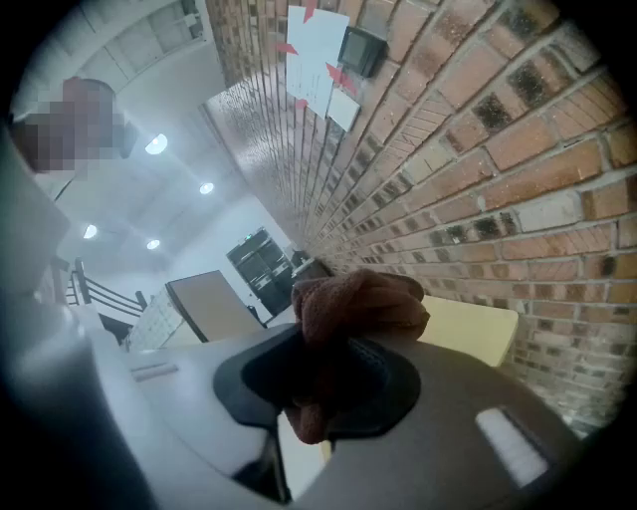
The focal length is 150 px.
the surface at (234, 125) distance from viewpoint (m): 1.202
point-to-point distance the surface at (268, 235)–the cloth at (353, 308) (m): 5.672
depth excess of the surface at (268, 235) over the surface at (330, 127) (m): 5.006
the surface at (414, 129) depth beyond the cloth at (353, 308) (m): 0.129
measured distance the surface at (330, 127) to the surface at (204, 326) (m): 1.819
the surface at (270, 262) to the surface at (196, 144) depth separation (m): 2.340
